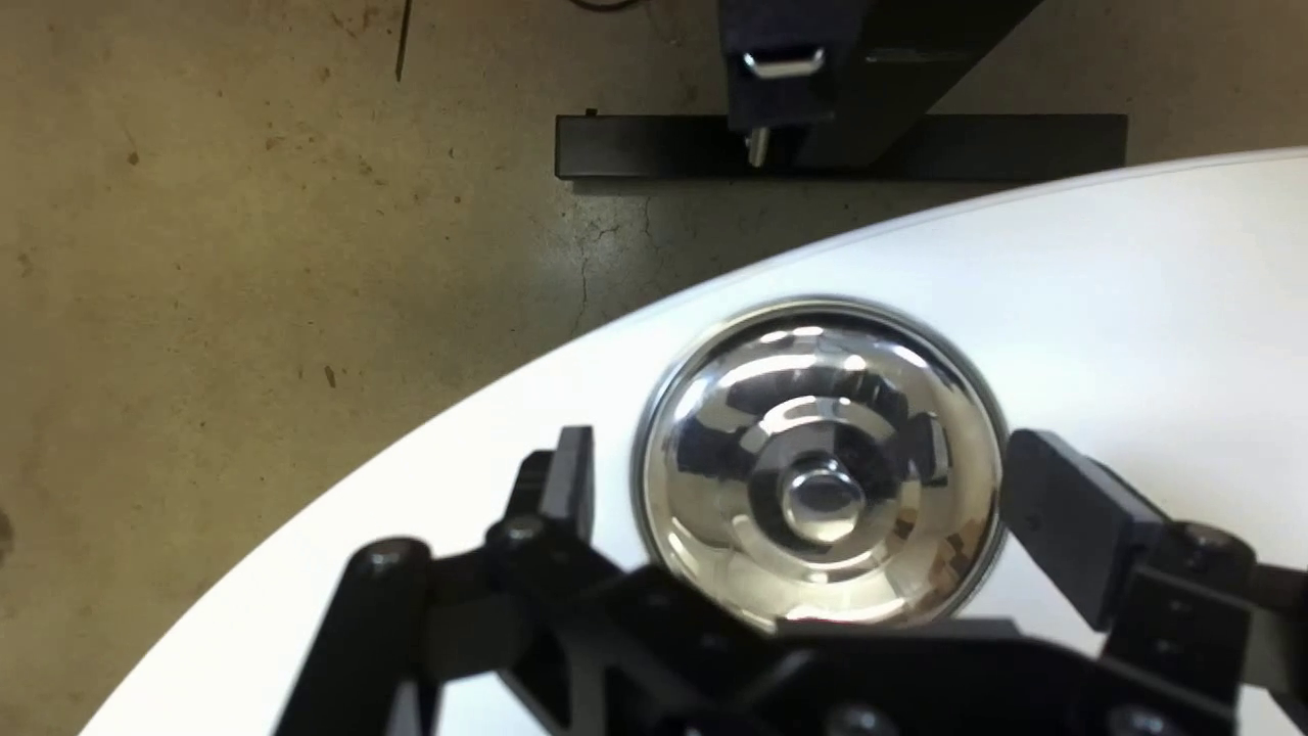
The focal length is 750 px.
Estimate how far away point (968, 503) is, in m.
0.18
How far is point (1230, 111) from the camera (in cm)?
87.0
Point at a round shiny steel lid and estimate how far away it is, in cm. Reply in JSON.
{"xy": [820, 448], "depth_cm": 17.9}
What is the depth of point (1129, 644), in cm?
8.7
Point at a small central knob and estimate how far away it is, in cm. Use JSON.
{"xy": [824, 499], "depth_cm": 18.0}
